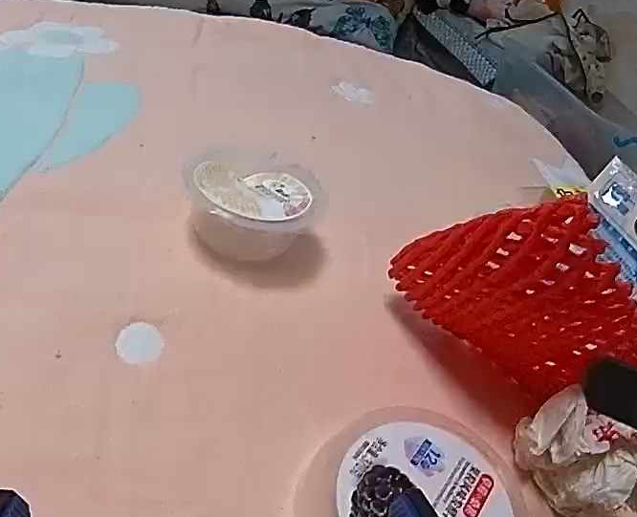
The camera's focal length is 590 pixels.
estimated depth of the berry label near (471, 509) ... 0.197 meters.
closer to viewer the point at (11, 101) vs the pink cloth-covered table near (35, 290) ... The pink cloth-covered table near (35, 290).
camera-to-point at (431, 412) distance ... 0.228 meters.
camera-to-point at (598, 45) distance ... 1.415 meters.
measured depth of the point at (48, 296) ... 0.230 meters.
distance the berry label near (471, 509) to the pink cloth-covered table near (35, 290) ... 0.198 meters.
